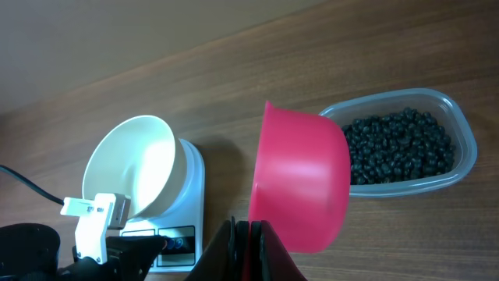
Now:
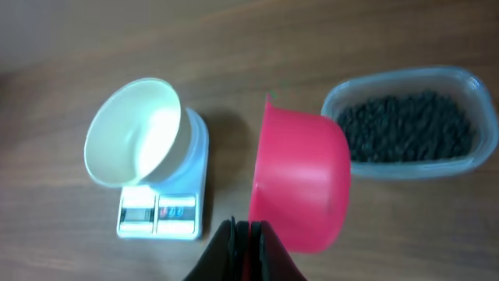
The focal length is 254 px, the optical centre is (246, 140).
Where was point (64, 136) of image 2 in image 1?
[63, 174]
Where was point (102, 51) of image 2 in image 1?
[98, 88]
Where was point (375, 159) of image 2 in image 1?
[365, 179]
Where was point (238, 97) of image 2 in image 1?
[230, 125]
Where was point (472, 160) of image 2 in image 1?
[456, 174]
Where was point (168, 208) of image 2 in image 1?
[168, 240]
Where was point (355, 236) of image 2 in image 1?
[354, 256]
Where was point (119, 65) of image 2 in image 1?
[115, 101]
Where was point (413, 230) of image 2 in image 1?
[410, 247]
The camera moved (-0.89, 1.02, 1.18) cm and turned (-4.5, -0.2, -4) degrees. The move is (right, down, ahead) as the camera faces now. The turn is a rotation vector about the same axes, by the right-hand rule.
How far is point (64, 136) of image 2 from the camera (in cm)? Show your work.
Same point in image 1: (63, 174)
Lens distortion: small
Without the rotation = (63, 174) rotated by (4.5, 0.2, 4) degrees = (64, 141)
Parallax in y = 141 - 136 = 5 px, too small to triangulate
Depth ~ 56.9 cm
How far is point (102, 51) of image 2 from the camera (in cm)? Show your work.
Same point in image 1: (98, 88)
Lens distortion: small
Without the rotation = (98, 88) rotated by (4.5, 0.2, 4) degrees = (101, 57)
Parallax in y = 57 - 51 = 6 px, too small to triangulate
Depth ~ 64.9 cm
